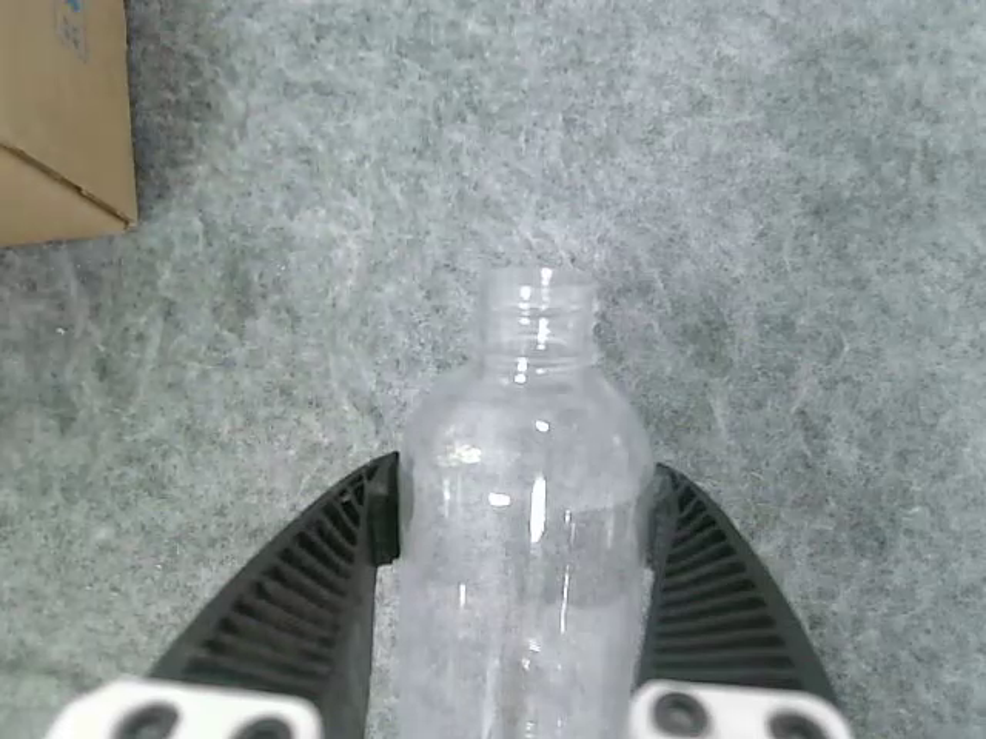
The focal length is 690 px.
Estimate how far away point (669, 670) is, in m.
0.087
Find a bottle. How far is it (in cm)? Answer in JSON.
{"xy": [529, 465], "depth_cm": 12.9}
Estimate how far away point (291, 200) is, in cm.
18.3
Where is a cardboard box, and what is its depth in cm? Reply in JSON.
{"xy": [67, 150], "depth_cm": 15.1}
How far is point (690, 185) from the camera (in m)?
0.182
